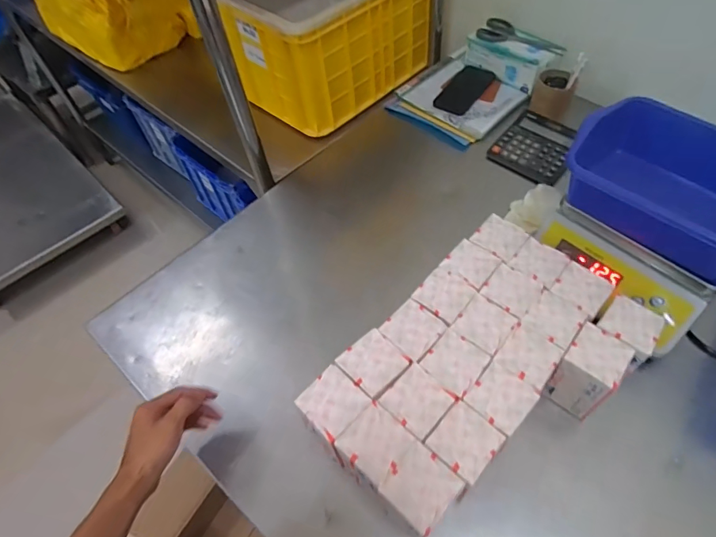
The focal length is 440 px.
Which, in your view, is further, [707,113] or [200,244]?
[707,113]

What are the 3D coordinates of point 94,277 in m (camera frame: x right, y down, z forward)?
(-1.136, 0.039, 2.024)

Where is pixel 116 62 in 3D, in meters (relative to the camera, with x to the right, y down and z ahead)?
(-0.691, -0.596, 1.342)

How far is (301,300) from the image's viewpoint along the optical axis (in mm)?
737

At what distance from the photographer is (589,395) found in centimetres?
52.8

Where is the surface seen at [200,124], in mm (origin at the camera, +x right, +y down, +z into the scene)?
(-540, -500, 1579)

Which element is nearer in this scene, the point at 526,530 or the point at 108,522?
the point at 108,522

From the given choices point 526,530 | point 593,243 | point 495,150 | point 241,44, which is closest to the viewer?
point 526,530

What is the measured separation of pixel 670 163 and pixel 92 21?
146.3 centimetres

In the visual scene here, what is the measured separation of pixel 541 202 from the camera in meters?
0.748

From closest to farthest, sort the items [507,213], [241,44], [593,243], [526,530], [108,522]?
[108,522] < [526,530] < [593,243] < [507,213] < [241,44]

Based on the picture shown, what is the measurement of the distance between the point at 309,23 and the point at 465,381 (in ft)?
2.493

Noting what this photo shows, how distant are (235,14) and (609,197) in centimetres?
86.9

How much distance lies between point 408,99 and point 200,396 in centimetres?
77.3

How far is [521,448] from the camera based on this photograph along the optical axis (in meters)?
0.569

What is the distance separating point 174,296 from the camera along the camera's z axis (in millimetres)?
752

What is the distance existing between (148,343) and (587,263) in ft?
2.260

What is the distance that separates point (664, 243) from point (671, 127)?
0.611 ft

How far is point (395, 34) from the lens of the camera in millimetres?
1084

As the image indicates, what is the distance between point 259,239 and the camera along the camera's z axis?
32.40 inches

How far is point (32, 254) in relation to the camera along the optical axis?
1.888m

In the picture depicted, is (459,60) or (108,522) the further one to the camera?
(459,60)

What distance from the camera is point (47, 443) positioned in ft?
5.596
